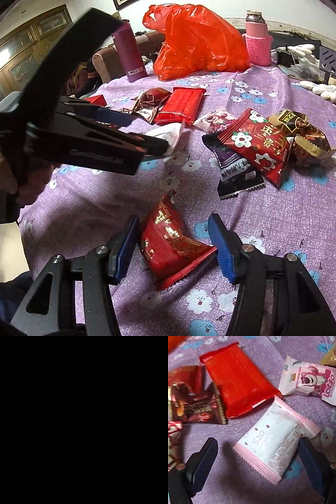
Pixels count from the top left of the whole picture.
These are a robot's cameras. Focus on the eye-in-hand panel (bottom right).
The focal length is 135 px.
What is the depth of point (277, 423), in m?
0.123
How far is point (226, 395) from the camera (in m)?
0.138
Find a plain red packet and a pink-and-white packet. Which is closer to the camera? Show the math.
Plain red packet: pixel (238, 383), depth ≈ 14.5 cm
Pink-and-white packet: pixel (275, 442), depth ≈ 11.6 cm
Depths: 11.6 < 14.5
Closer: pink-and-white packet
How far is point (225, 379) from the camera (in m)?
0.148
